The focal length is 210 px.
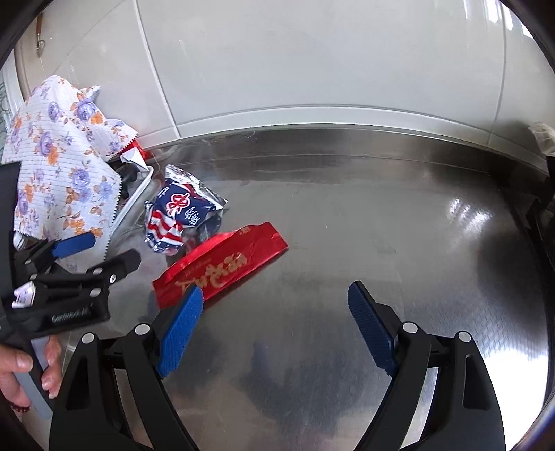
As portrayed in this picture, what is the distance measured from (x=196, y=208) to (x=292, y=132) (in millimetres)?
188

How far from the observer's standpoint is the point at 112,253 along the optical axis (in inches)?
10.10

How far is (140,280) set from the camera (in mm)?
219

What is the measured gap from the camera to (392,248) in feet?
0.656

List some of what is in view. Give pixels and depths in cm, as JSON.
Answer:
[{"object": "steel counter", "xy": [347, 215], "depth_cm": 23.8}, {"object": "red wrapper", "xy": [222, 260], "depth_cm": 20.3}]

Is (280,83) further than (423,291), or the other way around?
(280,83)

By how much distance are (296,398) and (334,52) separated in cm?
38.2

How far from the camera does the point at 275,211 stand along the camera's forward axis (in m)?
0.259

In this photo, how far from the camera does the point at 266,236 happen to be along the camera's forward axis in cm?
21.8

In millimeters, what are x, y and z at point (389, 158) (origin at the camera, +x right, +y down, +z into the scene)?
(185, -114, 301)

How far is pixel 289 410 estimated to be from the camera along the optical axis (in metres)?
0.119

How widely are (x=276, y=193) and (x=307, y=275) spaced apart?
126mm

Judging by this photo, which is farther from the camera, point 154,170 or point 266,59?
point 154,170

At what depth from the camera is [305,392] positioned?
5.05 inches

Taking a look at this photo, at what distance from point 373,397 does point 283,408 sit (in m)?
0.071

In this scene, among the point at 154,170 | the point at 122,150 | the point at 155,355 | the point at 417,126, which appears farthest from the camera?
the point at 154,170

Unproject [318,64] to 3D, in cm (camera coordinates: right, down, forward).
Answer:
(5.8, -22.4, 22.5)

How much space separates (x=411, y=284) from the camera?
0.170m
